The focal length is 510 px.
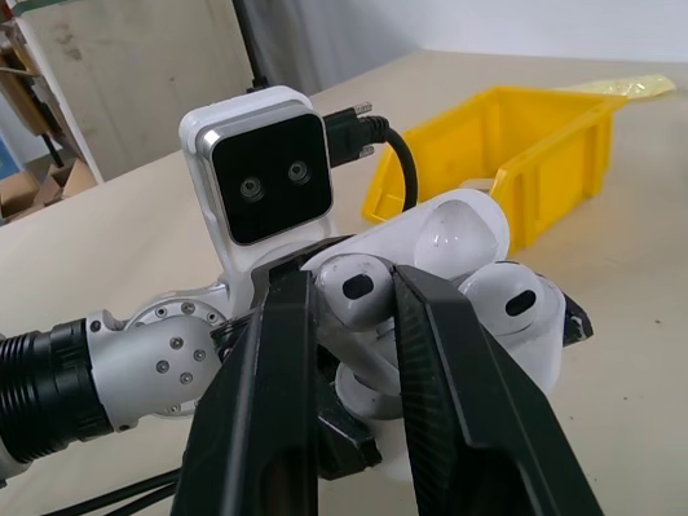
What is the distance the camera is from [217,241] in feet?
0.614

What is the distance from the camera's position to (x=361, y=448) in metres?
0.120

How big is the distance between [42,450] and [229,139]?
0.524 feet

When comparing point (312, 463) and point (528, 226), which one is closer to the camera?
point (312, 463)

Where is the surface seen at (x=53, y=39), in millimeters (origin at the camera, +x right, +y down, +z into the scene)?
(-543, -409, 927)

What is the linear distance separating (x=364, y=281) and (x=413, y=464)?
1.36 inches

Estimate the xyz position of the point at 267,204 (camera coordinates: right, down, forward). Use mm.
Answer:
(-27, -19, 180)

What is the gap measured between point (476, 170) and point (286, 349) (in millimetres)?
433

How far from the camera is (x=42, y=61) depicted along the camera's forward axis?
0.937 metres

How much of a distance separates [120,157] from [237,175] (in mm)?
1031

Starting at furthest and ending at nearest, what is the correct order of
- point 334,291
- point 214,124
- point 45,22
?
point 45,22
point 214,124
point 334,291

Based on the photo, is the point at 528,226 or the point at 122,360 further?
the point at 528,226

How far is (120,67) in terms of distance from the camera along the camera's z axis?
101.1cm

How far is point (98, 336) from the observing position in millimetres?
221

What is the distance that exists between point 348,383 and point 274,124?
0.092 meters

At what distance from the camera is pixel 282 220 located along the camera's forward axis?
0.187 metres

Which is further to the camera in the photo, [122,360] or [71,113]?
[71,113]

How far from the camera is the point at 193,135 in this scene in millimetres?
168

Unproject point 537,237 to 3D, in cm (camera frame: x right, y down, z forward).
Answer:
(14.4, -1.6, 38.7)

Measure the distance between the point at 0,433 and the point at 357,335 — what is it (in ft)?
0.597

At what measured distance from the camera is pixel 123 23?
0.984 metres

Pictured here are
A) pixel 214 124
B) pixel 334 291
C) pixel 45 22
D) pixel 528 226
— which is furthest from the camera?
pixel 45 22

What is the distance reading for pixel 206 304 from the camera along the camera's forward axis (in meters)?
0.232
